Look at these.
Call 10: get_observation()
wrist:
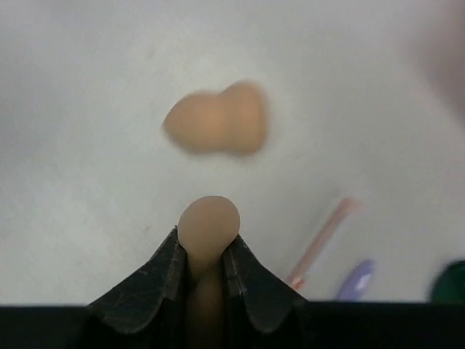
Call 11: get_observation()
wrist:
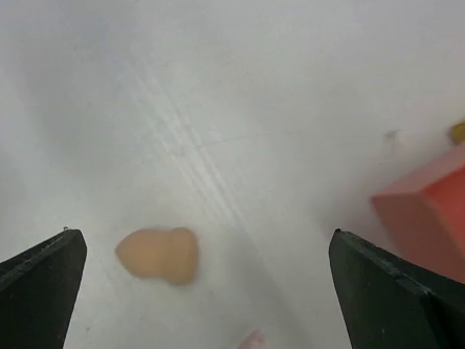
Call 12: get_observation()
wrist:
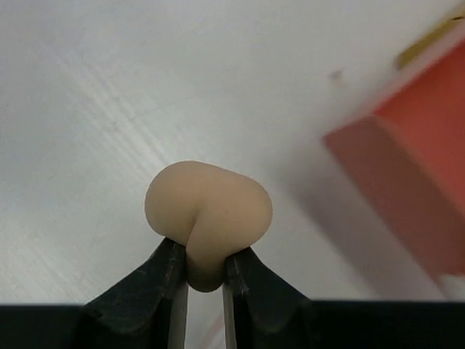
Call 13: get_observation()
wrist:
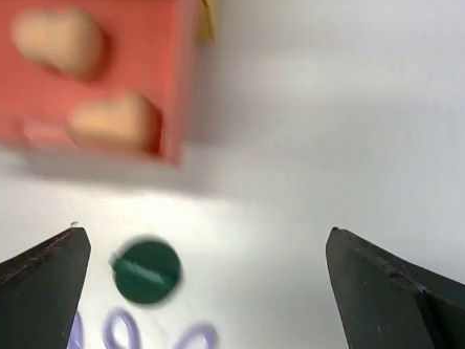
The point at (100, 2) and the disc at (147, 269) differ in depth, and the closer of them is the point at (100, 2).
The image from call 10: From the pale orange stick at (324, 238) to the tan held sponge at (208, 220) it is 14.3 cm.
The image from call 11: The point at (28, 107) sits 29.5 cm from the camera.
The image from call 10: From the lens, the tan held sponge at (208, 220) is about 12.3 cm away.
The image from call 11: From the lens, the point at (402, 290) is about 9.2 cm away.
